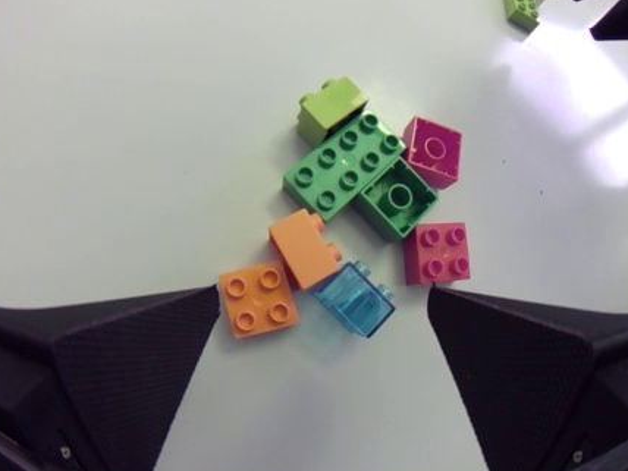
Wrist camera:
* **the wider green brick at <351, 159> width, estimated:** 3.1 cm.
